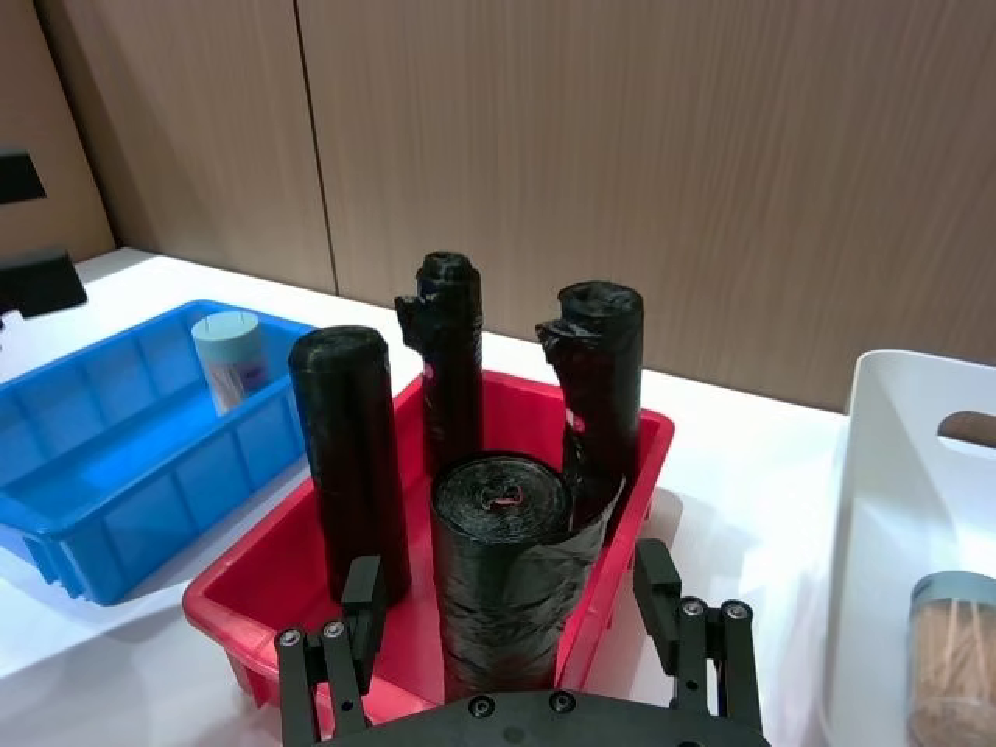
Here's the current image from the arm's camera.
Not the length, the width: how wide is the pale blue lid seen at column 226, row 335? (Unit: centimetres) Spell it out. Five centimetres
